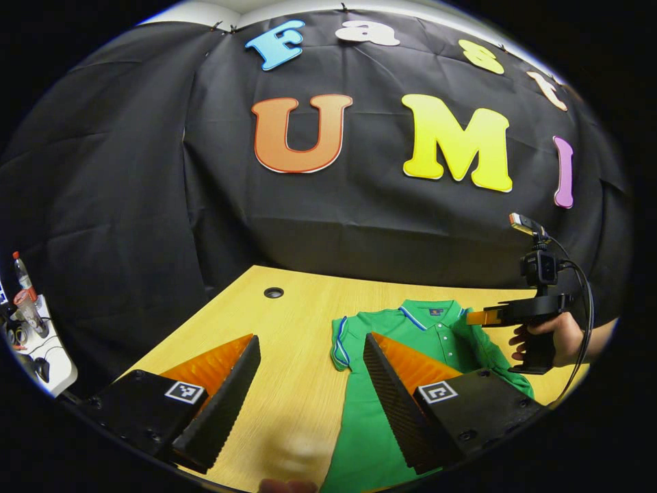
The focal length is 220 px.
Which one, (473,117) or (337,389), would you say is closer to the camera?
(337,389)

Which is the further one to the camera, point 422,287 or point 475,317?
point 422,287

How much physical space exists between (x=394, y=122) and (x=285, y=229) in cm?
47.8

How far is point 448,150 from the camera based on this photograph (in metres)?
0.476

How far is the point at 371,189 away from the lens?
561 millimetres

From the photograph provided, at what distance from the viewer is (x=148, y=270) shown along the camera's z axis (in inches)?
19.92

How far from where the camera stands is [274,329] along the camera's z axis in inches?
16.66

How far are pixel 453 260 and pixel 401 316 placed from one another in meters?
0.264

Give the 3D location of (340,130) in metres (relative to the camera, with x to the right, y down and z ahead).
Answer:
(0.037, -0.365, 0.528)

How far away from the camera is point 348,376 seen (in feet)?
1.011

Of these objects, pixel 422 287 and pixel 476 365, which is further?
pixel 422 287

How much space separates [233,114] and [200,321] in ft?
2.304

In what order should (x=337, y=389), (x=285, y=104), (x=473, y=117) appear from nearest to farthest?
1. (x=337, y=389)
2. (x=473, y=117)
3. (x=285, y=104)

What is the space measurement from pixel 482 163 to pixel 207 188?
2.769 ft

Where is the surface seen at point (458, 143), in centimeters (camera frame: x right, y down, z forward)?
(35.9, -32.1, 46.0)

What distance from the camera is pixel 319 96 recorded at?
505mm

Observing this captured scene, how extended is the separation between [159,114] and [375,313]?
0.917 meters

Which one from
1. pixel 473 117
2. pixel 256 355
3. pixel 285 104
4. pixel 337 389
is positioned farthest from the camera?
pixel 285 104

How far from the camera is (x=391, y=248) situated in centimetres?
60.0

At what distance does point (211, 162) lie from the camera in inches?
22.69

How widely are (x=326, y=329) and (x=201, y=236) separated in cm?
55.4

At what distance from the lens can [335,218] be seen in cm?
60.4

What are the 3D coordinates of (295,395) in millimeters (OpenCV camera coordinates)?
(-48, 262, 263)
